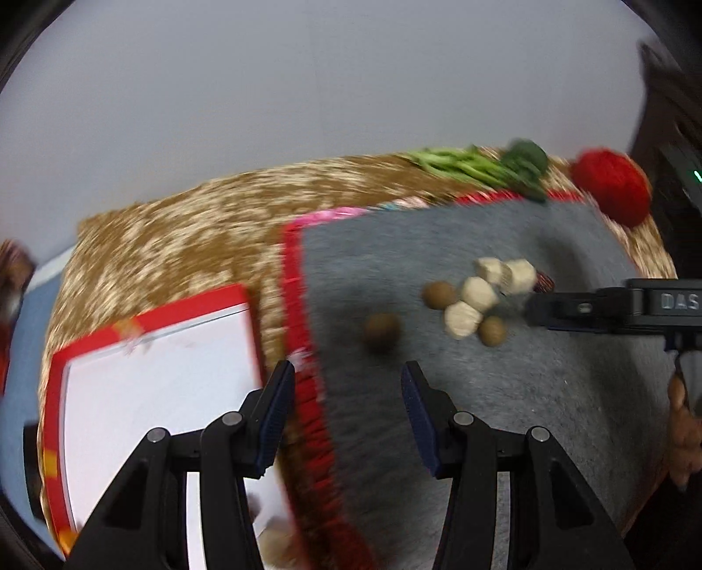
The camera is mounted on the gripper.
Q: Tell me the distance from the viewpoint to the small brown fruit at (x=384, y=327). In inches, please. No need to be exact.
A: It's about 6 in away.
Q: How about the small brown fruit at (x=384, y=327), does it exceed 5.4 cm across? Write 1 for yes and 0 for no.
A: 0
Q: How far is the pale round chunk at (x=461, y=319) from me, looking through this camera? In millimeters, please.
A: Looks like 175 mm.
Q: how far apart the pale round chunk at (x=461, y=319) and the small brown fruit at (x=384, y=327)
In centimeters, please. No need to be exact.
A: 6 cm
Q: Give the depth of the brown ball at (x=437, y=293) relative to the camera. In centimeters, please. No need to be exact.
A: 18 cm.
